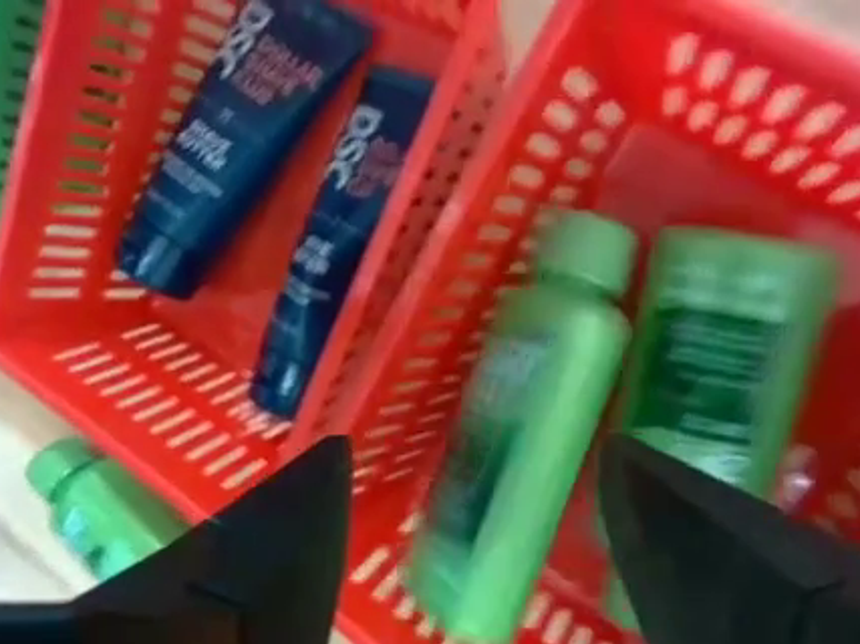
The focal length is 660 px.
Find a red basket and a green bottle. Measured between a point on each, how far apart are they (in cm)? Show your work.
Red basket: pixel (685, 117), depth ≈ 15.2 cm
Green bottle: pixel (538, 391), depth ≈ 14.7 cm
Difference across the image ≈ 7.3 cm
Depth difference = 15.2 − 14.7 = 0.5 cm
Distance = √(difference across the image² + depth difference²) = √(7.3² + 0.5²) = 7.3 cm
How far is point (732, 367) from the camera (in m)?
0.143
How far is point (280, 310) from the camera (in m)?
0.186
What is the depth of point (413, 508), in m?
0.193
